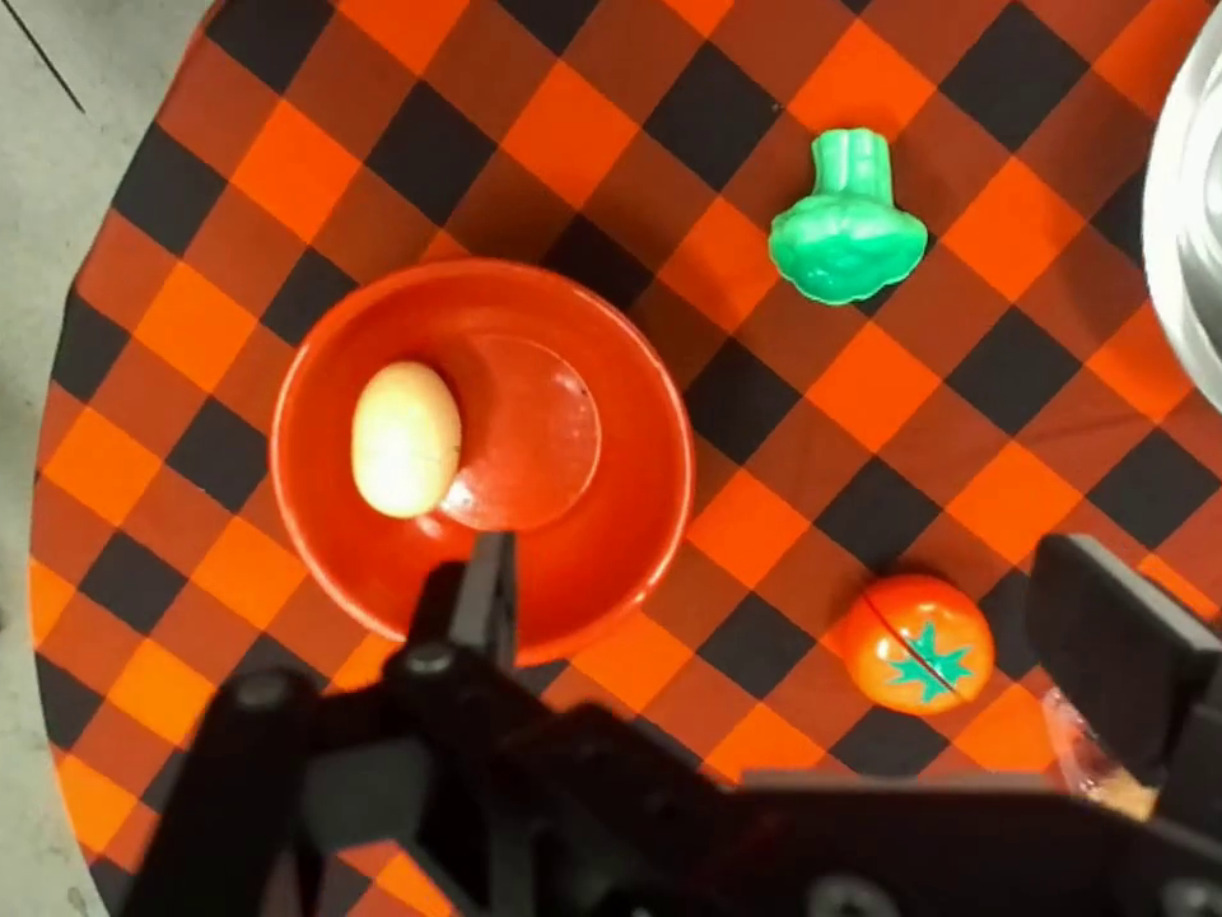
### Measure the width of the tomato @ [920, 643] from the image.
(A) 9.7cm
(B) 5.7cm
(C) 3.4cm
(B) 5.7cm

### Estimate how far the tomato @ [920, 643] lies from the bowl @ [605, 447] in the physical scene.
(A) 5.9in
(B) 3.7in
(A) 5.9in

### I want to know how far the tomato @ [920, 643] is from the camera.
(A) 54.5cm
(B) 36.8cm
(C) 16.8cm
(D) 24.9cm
(B) 36.8cm

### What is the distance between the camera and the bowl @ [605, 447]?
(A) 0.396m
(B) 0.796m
(A) 0.396m

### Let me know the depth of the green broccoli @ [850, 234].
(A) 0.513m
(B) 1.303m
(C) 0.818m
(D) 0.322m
(D) 0.322m

